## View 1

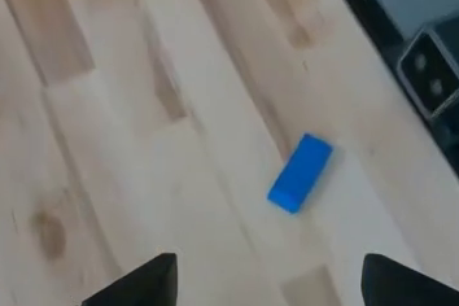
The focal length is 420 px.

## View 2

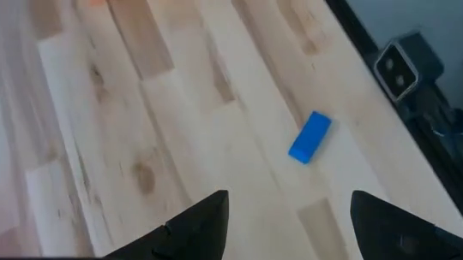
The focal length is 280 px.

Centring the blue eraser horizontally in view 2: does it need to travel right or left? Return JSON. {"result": "left"}
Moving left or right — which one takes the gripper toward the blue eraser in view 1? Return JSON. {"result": "right"}
